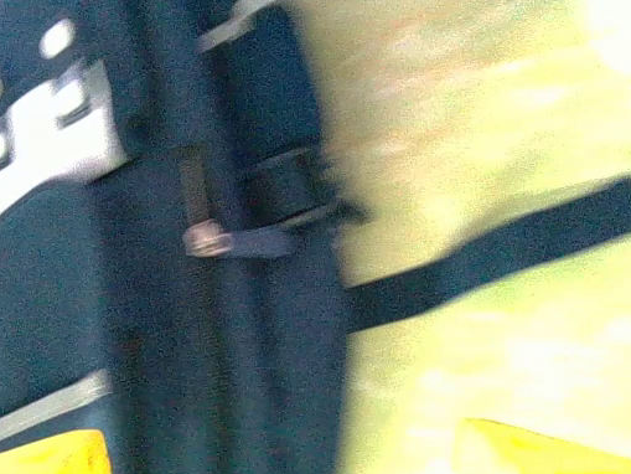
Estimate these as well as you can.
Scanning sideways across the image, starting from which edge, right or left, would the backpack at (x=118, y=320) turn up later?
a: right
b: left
a
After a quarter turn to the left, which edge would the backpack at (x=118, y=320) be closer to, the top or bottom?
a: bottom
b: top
a
